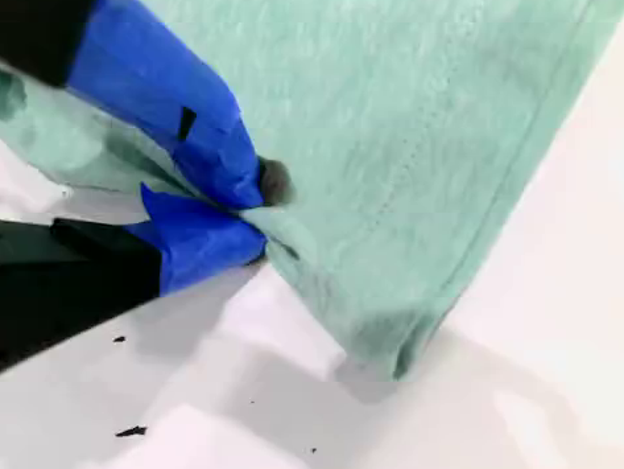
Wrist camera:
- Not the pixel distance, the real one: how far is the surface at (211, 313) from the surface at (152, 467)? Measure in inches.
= 1.9
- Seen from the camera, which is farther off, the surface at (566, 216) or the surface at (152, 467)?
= surface at (152, 467)
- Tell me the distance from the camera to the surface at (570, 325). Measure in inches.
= 4.7
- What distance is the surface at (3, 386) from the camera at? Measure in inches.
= 6.8
